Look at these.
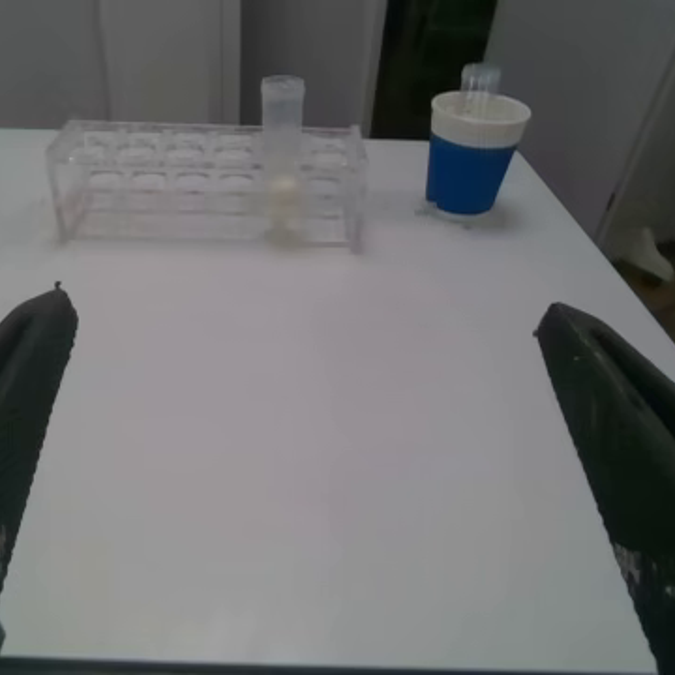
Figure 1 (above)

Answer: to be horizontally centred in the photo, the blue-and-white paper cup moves left.
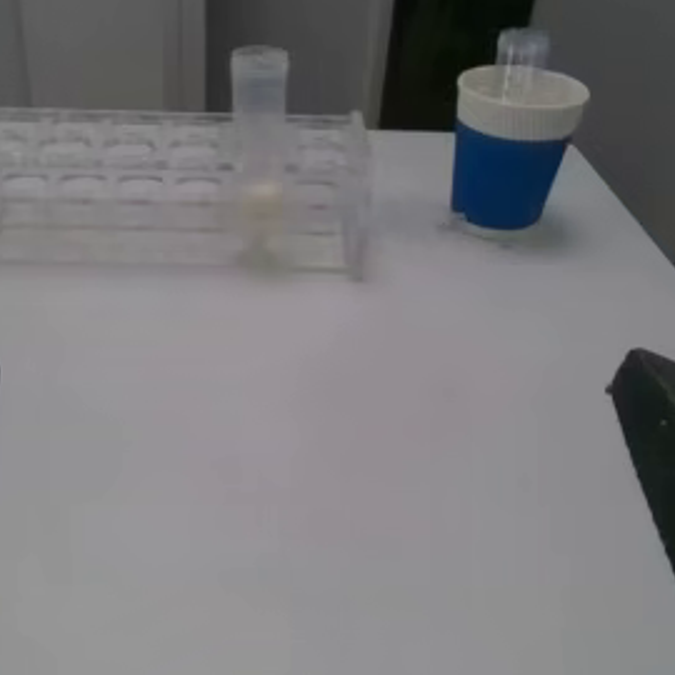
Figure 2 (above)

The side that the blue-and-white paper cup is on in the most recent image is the right.
